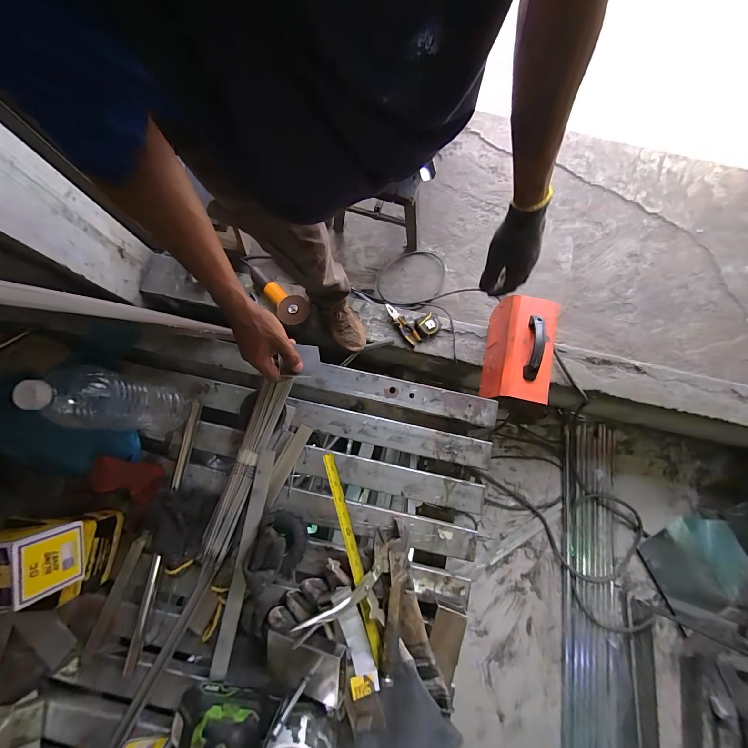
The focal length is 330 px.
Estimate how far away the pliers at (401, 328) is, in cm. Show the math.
Edges: (386, 303), (417, 345)
Actual size parallel to the image plane ~ 18.1 cm
Size in pixels = sqrt((417 - 386)**2 + (345 - 303)**2) = 52 px
Distance = focal length * actual size / size in pixels = 330 * 18.1 / 52 = 114.9 cm
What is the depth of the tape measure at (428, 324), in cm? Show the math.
Edges: (418, 332), (438, 319)
Actual size parallel to the image plane ~ 8.3 cm
Size in pixels = sqrt((438 - 418)**2 + (332 - 319)**2) = 24 px
Distance = focal length * actual size / size in pixels = 330 * 8.3 / 24 = 114.1 cm
